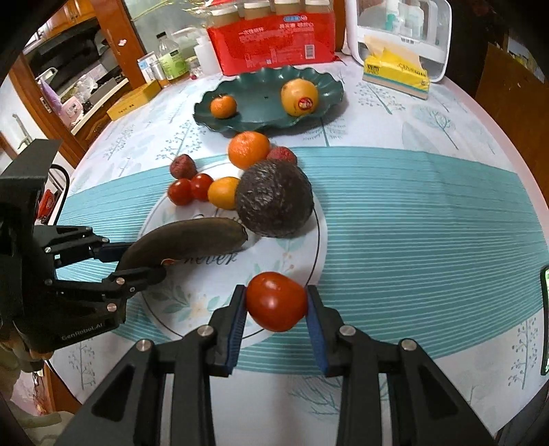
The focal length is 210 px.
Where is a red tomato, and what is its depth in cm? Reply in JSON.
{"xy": [276, 301], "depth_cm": 10.6}
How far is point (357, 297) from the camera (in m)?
0.146
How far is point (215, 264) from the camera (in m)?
0.176
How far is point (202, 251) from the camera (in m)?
0.157
